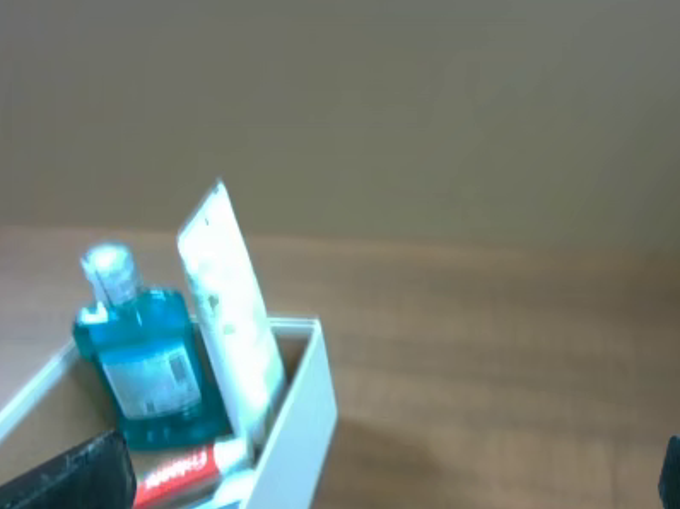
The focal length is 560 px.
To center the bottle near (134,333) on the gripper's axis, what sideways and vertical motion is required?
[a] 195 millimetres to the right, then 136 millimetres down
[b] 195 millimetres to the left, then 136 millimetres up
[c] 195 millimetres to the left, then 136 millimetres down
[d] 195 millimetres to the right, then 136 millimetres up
c
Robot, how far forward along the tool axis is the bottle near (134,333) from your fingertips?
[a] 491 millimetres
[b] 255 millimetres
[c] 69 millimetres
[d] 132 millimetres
b
